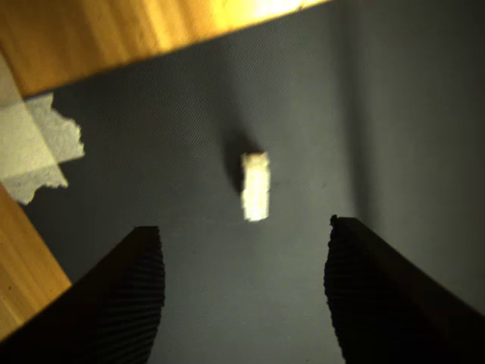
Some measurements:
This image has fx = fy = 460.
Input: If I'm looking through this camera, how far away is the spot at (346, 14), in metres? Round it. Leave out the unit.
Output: 0.22
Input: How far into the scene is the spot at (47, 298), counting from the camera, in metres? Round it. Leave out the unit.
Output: 0.27
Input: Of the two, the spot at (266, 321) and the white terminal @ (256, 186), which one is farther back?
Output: spot at (266, 321)
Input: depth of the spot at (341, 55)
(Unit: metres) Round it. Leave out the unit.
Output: 0.23
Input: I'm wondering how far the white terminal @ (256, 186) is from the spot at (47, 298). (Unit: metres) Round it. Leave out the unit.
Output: 0.14
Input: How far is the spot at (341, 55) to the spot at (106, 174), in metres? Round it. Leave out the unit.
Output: 0.14
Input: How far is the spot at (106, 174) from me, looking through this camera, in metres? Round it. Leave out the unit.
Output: 0.24
